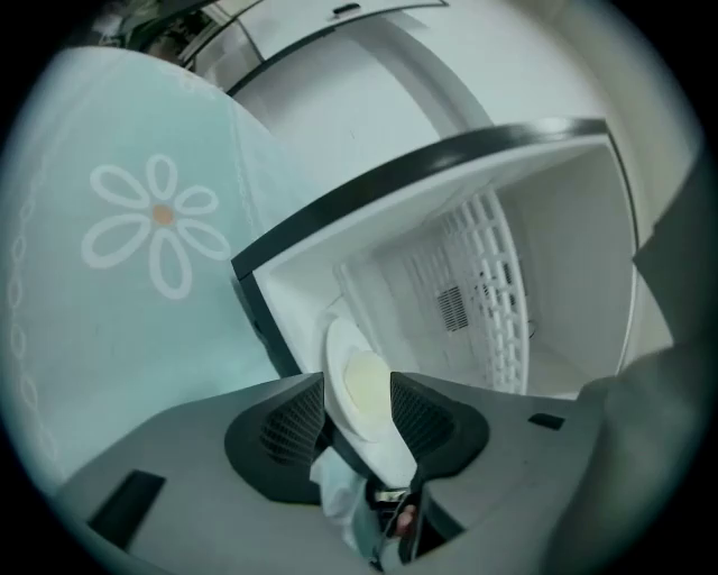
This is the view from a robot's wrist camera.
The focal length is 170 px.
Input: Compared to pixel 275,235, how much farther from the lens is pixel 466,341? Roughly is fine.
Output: 19 cm.
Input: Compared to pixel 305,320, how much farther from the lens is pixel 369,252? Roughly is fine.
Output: 15 cm.
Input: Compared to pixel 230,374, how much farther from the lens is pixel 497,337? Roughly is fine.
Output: 8 cm.
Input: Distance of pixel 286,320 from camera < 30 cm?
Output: Yes.
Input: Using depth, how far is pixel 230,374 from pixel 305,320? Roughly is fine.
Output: 8 cm.
